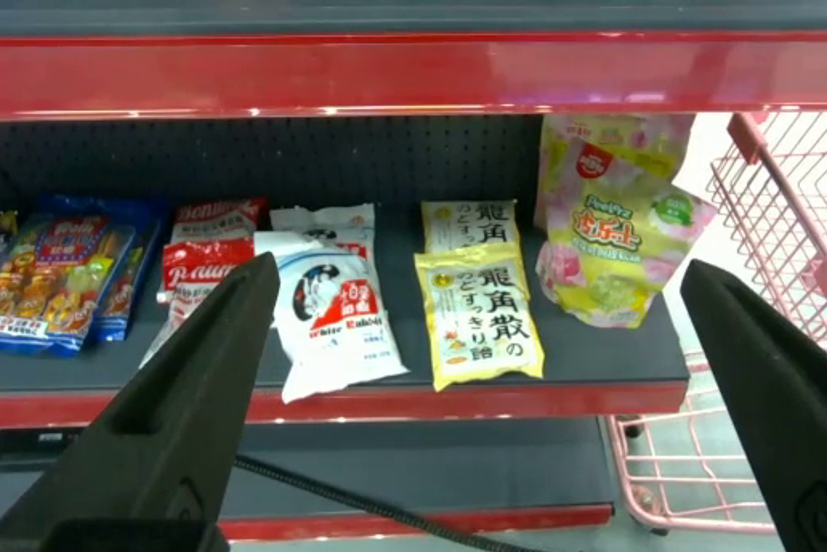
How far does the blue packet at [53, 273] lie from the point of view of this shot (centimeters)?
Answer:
About 63.4 cm
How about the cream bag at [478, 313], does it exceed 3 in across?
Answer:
Yes
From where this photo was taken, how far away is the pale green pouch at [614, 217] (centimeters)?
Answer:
About 54.6 cm
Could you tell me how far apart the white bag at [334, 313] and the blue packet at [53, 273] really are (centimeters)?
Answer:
About 36.2 cm
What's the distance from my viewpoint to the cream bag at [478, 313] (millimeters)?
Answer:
About 617 mm
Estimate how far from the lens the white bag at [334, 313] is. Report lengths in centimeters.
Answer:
About 58.3 cm
